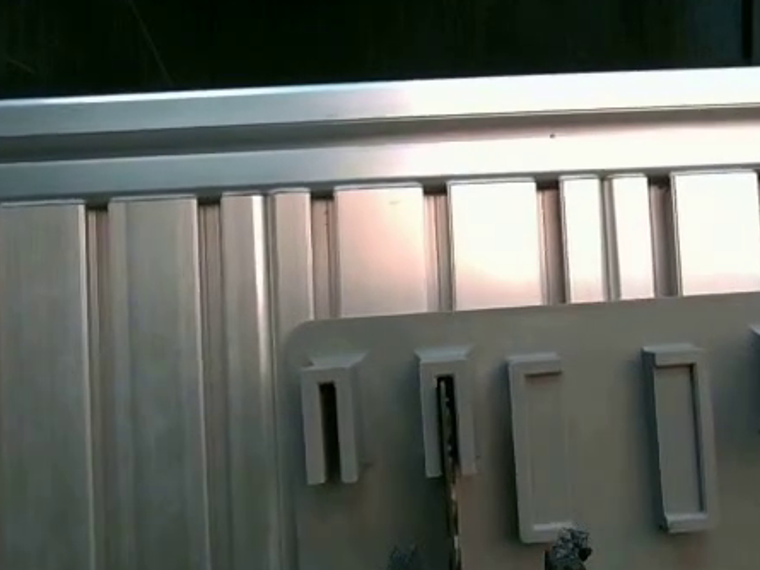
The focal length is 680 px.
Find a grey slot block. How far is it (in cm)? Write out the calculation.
Pixel: (677, 381)
Edge pixels: (674, 346), (689, 531)
Size in pixels = √((689 − 674)² + (531 − 346)²) = 186 px
Real size ≈ 6.0 cm
Distance from the camera = focal length × real size ÷ size in pixels = 680 × 6.0 ÷ 186 = 21.9 cm
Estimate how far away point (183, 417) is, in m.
0.233
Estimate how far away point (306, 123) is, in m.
0.237
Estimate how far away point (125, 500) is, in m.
0.231
